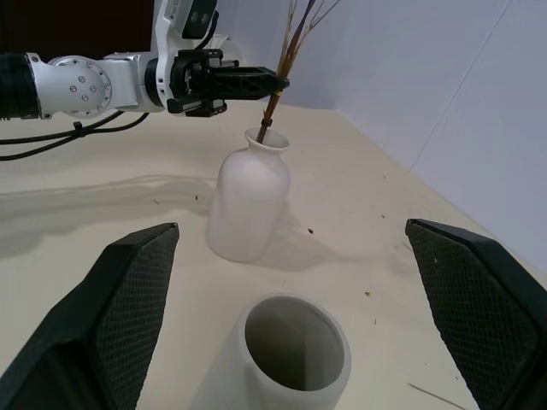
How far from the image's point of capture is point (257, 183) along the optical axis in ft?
1.091

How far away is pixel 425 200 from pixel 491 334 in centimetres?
67.6

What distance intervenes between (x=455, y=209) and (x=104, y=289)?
29.51 inches

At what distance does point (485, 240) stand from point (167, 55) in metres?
0.309

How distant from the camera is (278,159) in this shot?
1.116 feet

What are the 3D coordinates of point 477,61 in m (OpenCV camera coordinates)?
(0.408, -0.277, 0.658)

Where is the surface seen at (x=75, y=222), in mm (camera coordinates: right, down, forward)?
(-208, 22, 362)

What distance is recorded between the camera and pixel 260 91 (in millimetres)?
303

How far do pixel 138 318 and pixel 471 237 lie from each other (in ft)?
0.253

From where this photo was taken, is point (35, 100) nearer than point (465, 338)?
No

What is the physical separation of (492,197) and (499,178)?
3.7cm

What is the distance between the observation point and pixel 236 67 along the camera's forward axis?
1.008 ft

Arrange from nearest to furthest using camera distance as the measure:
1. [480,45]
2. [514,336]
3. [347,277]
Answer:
1. [514,336]
2. [347,277]
3. [480,45]

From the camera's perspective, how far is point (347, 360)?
156 millimetres

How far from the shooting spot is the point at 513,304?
61 millimetres

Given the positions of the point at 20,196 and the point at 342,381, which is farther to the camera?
the point at 20,196

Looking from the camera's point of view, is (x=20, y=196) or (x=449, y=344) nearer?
(x=449, y=344)

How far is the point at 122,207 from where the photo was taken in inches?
15.70

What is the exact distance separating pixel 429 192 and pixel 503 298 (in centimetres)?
72.2

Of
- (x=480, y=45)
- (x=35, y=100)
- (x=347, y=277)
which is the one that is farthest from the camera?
(x=480, y=45)

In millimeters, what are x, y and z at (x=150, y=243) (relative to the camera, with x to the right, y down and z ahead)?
(-28, 10, 81)

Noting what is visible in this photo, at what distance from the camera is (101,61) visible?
326mm

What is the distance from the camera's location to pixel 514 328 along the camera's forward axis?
0.061 m
